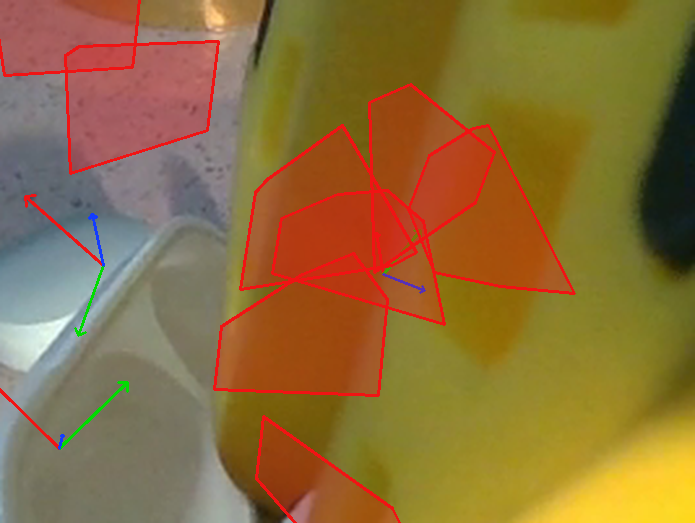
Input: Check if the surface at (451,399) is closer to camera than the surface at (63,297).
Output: Yes
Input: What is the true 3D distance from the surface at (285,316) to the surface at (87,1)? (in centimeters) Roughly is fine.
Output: I'd say 44 centimetres.
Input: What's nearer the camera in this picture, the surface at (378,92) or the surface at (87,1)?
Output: That would be the surface at (378,92).
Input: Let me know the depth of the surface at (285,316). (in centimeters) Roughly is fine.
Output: It's about 7 centimetres away.
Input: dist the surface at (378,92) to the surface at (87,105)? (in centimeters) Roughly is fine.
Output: My estimate is 37 centimetres.
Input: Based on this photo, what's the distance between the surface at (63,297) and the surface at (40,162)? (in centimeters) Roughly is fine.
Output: Close to 11 centimetres.
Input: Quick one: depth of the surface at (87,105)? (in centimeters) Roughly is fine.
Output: The surface at (87,105) sits about 42 centimetres away.
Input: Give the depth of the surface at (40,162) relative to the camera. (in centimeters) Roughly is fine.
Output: Estimated at 39 centimetres.
